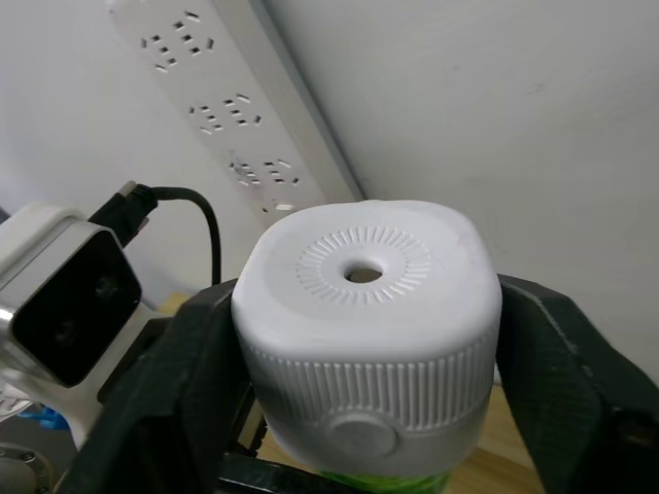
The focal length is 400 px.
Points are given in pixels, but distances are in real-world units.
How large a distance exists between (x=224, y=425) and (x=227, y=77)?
185 millimetres

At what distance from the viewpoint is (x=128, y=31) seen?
0.219 metres

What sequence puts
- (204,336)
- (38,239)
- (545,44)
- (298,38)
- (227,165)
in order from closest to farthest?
(204,336) → (38,239) → (545,44) → (298,38) → (227,165)

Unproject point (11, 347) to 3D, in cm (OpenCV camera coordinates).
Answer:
(-8.6, 2.7, 10.7)

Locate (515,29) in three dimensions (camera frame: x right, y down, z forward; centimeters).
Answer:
(7.2, -8.4, 15.3)

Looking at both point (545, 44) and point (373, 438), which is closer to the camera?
point (373, 438)

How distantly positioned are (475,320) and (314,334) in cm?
2.9

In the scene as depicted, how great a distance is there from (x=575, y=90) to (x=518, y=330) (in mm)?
128

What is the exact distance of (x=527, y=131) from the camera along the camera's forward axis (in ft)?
0.599

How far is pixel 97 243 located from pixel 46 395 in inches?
2.06

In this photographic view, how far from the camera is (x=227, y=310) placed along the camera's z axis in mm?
83

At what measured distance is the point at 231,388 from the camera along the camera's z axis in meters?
0.080

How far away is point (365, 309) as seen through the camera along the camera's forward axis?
76mm

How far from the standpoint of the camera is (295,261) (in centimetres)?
9.2

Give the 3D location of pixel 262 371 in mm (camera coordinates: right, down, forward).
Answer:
(-13, 24, 78)

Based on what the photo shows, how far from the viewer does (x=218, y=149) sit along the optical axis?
257mm

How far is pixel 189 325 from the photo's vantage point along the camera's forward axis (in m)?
0.074

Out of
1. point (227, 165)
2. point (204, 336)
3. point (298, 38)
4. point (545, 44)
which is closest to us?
point (204, 336)

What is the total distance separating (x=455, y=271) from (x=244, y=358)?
1.88 inches

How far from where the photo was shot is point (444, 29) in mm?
167

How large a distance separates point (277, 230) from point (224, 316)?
0.031 metres

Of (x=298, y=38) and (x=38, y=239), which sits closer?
(x=38, y=239)

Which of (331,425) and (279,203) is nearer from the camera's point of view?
(331,425)
